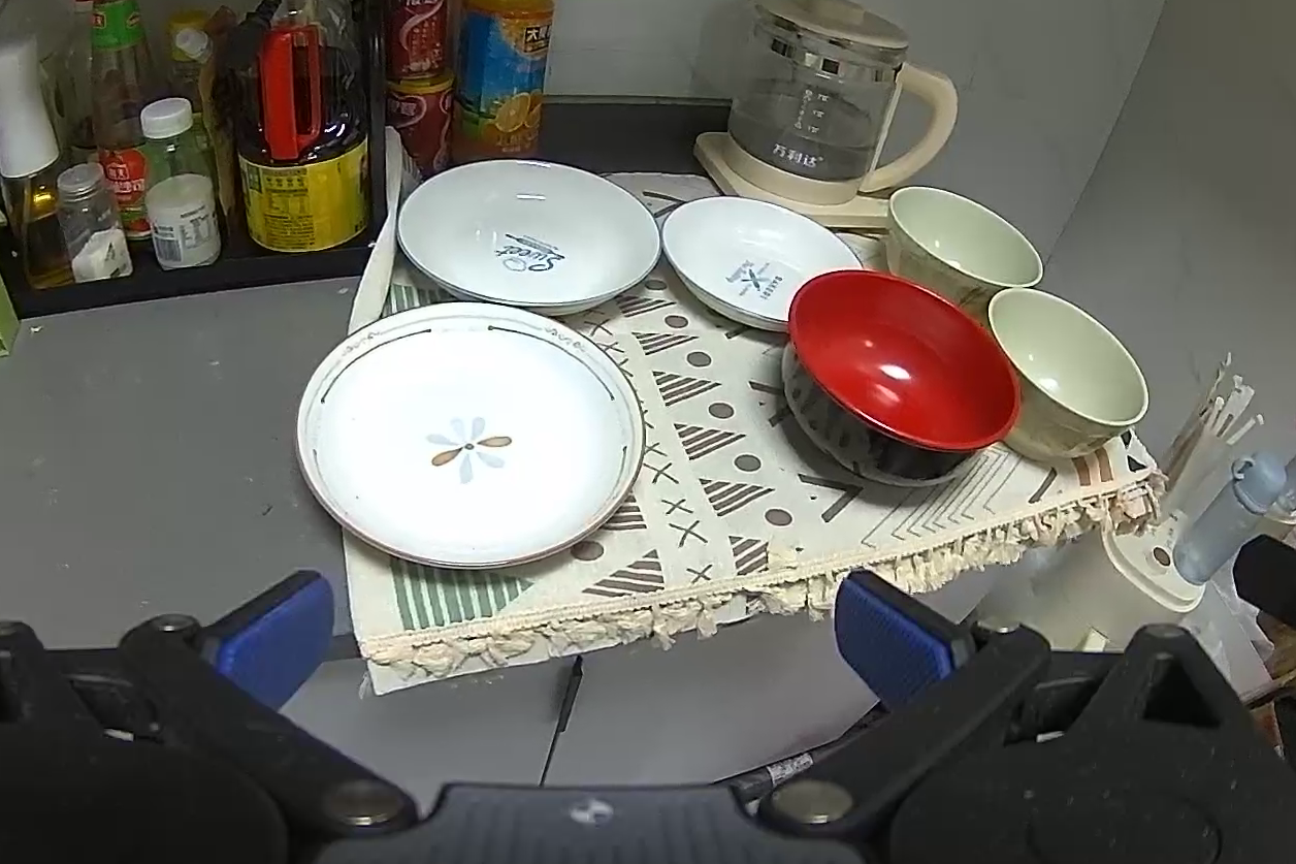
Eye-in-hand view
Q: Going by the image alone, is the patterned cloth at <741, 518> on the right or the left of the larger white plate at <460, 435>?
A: right
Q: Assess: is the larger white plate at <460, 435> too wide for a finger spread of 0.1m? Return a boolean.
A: true
